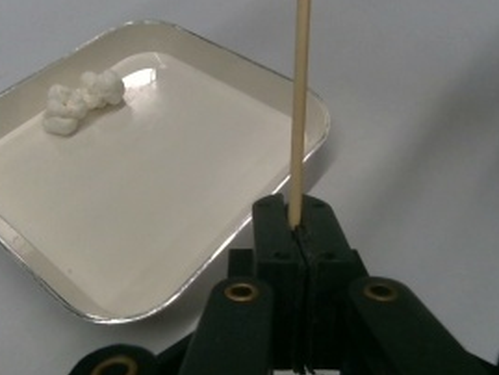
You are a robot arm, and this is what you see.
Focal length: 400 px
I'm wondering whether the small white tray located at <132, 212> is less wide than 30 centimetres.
yes
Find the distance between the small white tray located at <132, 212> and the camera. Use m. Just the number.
0.185
